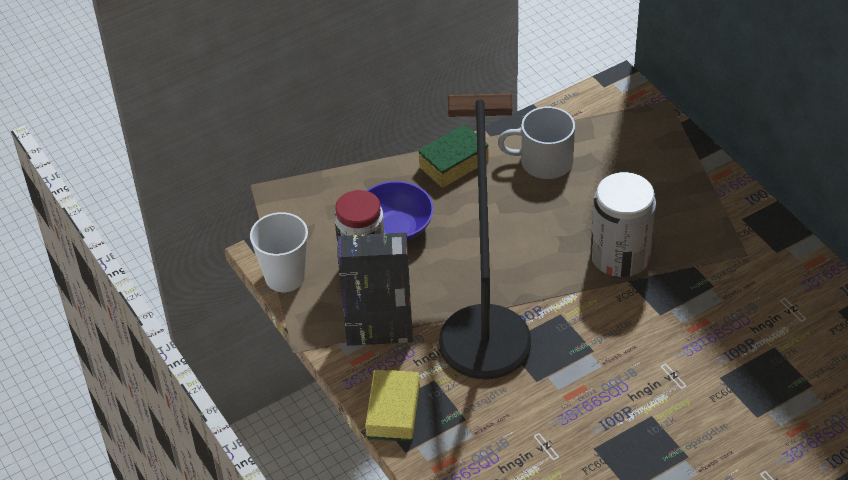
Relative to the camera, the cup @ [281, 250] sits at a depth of 2.52 m.
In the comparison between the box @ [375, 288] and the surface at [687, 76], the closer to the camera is the box @ [375, 288].
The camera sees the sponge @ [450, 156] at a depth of 2.62 m.
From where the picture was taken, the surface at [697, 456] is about 2.29 m away.
